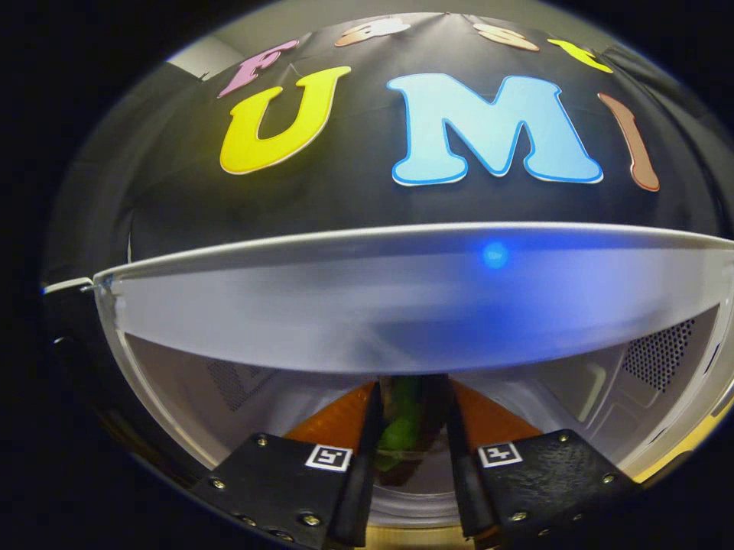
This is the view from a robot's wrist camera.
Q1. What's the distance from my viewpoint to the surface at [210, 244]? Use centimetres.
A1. 45.4cm

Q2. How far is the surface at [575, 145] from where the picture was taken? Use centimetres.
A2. 25.0cm

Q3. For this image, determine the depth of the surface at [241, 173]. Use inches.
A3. 16.4in

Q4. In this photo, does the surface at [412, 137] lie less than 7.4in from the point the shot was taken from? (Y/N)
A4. N

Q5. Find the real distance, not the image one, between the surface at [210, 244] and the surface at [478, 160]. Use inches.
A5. 20.8in

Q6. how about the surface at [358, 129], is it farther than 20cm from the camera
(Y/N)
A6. Y

